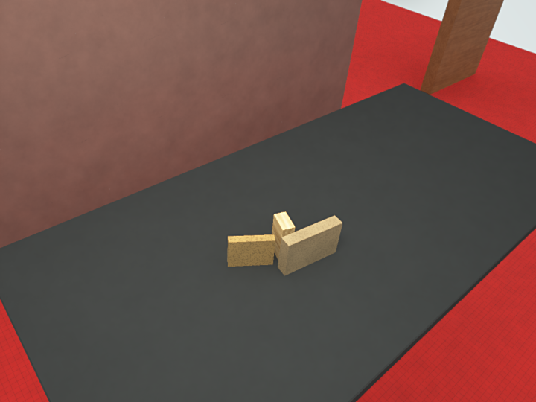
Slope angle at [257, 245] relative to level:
89°
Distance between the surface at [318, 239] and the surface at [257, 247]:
10.3 cm
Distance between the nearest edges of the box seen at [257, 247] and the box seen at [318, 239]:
1.0 cm
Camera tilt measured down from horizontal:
40°
